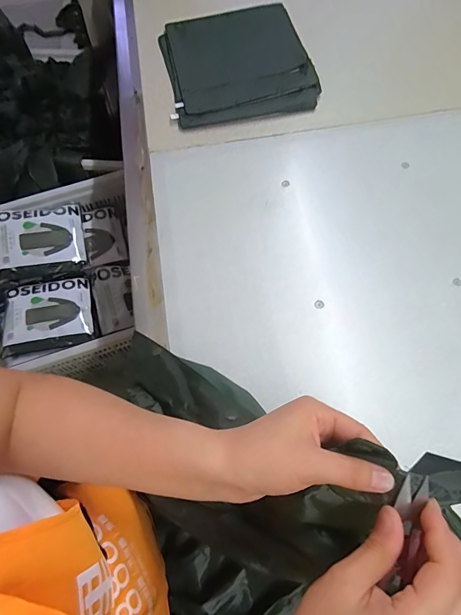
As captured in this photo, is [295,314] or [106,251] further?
[106,251]

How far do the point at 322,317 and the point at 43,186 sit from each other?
1.101 m

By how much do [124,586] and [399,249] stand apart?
589mm

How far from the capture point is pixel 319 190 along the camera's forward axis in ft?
2.188

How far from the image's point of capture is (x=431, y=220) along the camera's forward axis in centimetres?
63.8

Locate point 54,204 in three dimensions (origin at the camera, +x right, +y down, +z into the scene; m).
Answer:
(-0.571, -0.330, 1.228)

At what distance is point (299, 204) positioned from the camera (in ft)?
2.167

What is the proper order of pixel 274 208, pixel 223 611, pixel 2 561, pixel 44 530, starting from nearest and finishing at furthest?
pixel 2 561 → pixel 44 530 → pixel 223 611 → pixel 274 208

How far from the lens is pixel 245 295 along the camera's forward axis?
59.1cm

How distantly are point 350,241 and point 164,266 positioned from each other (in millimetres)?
308

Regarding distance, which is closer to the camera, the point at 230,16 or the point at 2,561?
the point at 2,561

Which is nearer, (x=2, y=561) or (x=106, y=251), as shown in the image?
(x=2, y=561)

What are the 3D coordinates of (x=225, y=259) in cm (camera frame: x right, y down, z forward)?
(-0.9, -7.8, 62.2)

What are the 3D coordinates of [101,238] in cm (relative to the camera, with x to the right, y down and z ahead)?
(-42.7, -22.4, 124.1)

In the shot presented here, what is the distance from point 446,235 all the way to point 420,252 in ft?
0.192

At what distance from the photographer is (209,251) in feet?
2.054

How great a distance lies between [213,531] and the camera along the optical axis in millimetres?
325

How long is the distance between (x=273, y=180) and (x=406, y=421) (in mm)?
450

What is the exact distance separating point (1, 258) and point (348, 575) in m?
1.231

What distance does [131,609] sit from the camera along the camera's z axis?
31.4cm

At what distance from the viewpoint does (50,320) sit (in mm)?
1092

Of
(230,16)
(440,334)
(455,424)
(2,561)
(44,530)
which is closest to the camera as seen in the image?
(2,561)

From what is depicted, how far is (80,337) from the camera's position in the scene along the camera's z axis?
1.087 meters
